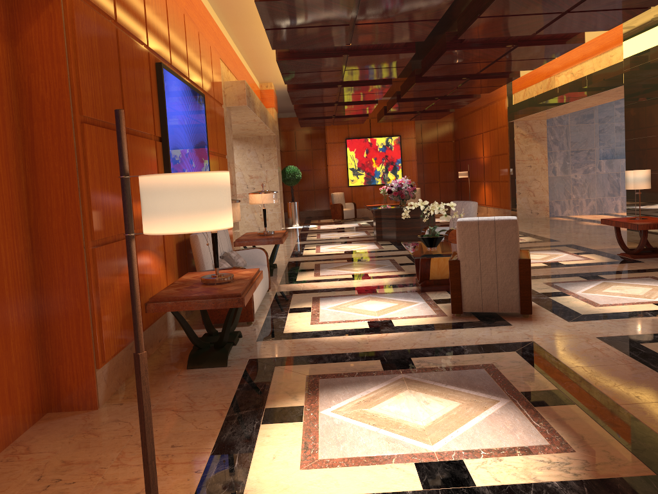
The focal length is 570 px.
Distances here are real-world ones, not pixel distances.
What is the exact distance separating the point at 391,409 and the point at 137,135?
3019 mm

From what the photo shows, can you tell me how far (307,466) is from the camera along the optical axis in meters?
2.78

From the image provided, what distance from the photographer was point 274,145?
1579 centimetres

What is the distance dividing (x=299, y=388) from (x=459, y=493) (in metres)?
1.58

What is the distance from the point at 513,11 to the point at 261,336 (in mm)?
4847

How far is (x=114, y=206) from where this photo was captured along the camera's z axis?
13.3 ft

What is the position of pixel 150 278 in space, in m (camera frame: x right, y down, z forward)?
(-1.50, 0.46, 4.80)

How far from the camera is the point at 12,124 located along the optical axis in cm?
347

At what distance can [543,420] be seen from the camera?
3.13m

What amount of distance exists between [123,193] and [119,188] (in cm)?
245

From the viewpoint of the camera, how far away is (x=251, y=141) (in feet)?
51.7

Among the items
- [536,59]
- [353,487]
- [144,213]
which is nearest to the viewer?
[144,213]

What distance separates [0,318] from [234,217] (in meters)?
1.82

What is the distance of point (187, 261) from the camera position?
6.13 meters

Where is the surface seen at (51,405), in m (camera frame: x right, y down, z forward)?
(-1.79, 1.17, 3.68)

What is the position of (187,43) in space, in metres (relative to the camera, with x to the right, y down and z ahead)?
(-1.68, -2.14, 6.75)

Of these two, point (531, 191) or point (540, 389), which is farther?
point (531, 191)

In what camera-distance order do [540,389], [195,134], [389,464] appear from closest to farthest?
[389,464], [540,389], [195,134]

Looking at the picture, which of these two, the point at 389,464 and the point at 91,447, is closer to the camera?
the point at 389,464

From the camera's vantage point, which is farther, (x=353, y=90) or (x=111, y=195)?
(x=353, y=90)

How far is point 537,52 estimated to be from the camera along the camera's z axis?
30.7 ft

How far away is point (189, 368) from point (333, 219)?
15613 mm

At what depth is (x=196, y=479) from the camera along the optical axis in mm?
2720
